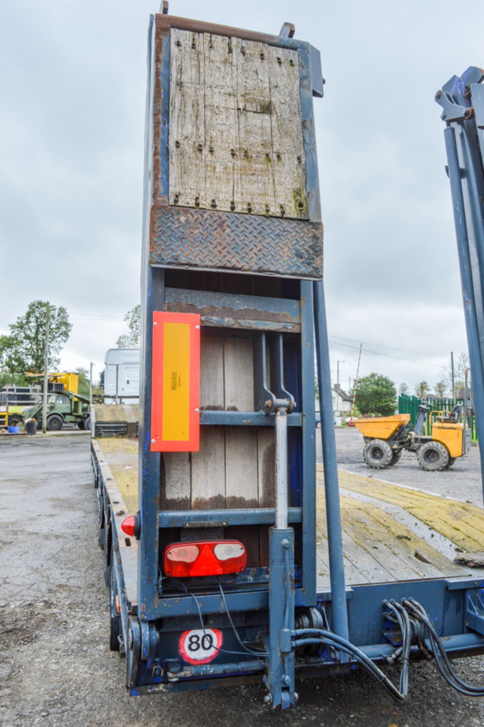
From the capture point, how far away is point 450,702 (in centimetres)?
275

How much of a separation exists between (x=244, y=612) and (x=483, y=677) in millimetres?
1893

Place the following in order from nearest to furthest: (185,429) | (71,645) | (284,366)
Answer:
1. (185,429)
2. (284,366)
3. (71,645)

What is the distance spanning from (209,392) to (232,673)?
116cm

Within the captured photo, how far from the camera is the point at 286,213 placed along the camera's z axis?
7.78 feet

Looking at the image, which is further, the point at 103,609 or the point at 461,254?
the point at 103,609

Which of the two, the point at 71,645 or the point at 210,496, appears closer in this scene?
the point at 210,496

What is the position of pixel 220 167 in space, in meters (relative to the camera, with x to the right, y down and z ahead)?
(-0.10, -0.89, 2.34)

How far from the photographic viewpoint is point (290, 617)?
2031mm

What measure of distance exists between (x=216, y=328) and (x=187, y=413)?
1.54 ft

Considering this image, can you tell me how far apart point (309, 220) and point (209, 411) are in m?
0.99

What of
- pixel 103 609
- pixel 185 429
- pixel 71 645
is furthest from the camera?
pixel 103 609

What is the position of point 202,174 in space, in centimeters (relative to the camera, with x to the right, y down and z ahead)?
(-18, -85, 231)

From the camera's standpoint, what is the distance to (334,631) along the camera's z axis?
221 centimetres

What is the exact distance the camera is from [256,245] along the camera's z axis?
228 cm

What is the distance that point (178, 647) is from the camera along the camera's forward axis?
2129 millimetres

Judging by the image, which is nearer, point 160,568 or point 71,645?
point 160,568

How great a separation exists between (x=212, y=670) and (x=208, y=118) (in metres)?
2.38

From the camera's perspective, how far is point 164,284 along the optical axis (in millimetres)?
2316

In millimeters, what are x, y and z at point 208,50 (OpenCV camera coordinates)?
(-158, -1481, 2449)

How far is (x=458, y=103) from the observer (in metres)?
2.72

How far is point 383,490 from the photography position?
14.5 feet

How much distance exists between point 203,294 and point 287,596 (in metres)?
1.29
